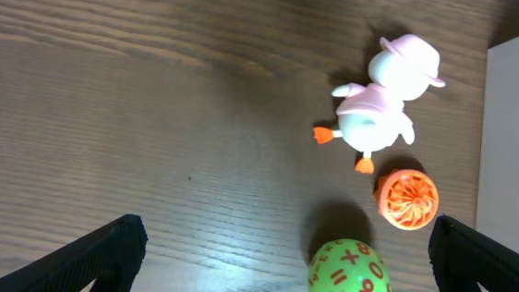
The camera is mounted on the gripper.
[request] The small orange wheel less wide than 0.033 meters? Reply YES or NO.
[reply] NO
[request] Quick one: depth of the small orange wheel (meters)?
[reply] 0.257 meters
